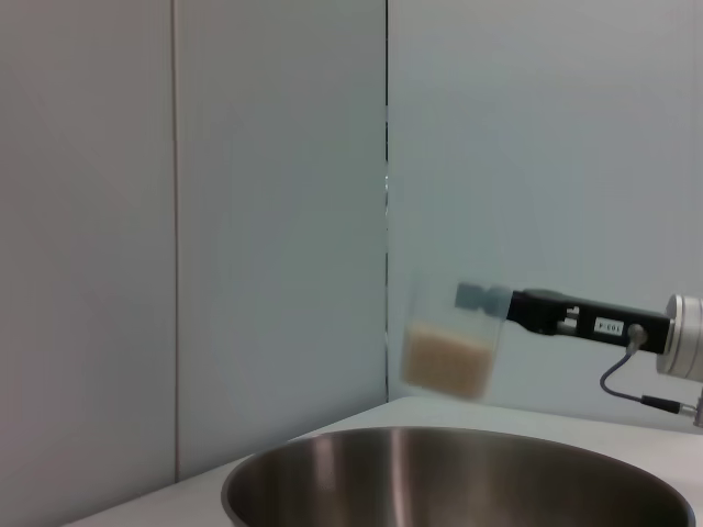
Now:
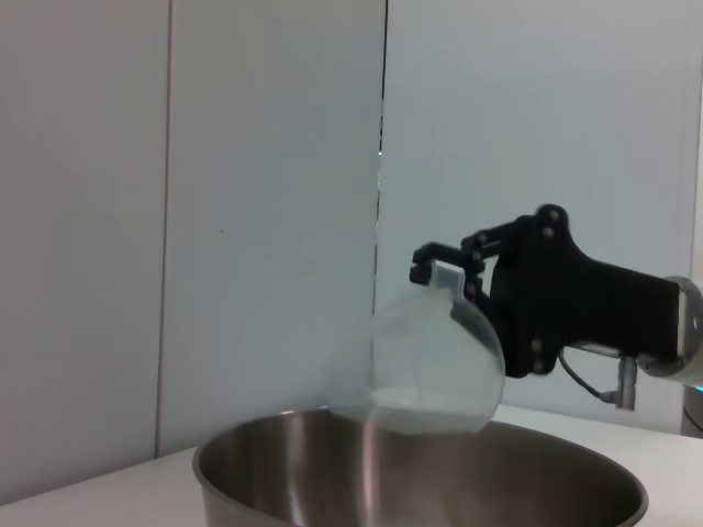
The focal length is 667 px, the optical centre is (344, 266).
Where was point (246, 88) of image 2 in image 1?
[250, 99]
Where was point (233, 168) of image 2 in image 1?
[241, 181]
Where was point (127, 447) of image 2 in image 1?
[148, 471]
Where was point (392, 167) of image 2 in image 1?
[400, 170]
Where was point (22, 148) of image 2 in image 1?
[28, 175]
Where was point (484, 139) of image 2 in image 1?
[493, 138]
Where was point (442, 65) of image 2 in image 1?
[445, 64]
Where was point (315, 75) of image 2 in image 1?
[318, 81]
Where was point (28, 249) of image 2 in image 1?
[38, 278]
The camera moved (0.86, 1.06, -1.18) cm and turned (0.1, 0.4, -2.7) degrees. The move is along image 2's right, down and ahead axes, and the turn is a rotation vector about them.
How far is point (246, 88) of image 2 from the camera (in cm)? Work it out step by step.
In image 1: (250, 99)
Lens distortion: small
Without the rotation = (250, 99) rotated by (-0.1, -0.4, 2.7) degrees = (253, 96)
Disparity in y = 96 - 88 = 8 px, too small to triangulate
Depth by eye: about 68.1 cm
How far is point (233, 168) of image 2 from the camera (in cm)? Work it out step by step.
In image 1: (241, 181)
Lens distortion: small
Without the rotation = (241, 181) rotated by (-0.1, -0.4, 2.7) degrees = (240, 177)
Disparity in y = 177 - 168 = 9 px, too small to triangulate
Depth by eye: about 67.1 cm
